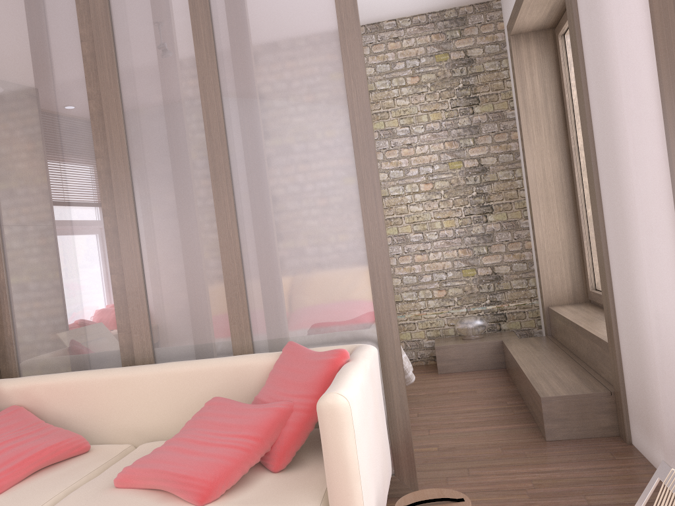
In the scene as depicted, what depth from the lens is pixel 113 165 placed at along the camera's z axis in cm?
293

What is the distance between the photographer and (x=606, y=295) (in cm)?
302

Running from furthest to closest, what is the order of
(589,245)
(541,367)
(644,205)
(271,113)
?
1. (589,245)
2. (541,367)
3. (271,113)
4. (644,205)

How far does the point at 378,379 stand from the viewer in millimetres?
2388

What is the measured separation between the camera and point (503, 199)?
5.33m

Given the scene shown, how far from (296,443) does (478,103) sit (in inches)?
163

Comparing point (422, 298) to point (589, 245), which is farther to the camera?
point (422, 298)

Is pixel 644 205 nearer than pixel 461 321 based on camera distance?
Yes

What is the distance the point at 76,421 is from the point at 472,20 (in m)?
4.62

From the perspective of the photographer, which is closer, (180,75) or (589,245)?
(180,75)

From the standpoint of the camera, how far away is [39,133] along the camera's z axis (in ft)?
10.0

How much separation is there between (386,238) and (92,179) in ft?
5.11

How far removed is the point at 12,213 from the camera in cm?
309

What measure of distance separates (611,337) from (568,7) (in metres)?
1.72

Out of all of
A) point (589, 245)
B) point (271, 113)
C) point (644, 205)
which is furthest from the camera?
point (589, 245)

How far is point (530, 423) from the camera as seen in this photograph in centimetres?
347

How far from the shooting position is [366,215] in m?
2.68

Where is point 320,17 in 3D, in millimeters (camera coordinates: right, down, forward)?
(-78, -1091, 2707)

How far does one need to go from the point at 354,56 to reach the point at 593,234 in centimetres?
269

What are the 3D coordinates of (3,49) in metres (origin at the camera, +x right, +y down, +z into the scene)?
(-1.76, -1.07, 3.08)

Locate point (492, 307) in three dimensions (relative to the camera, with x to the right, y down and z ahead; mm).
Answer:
(1419, 499, 5367)

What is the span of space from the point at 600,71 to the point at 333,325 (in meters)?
1.73

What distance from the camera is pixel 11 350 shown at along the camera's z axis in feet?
10.2
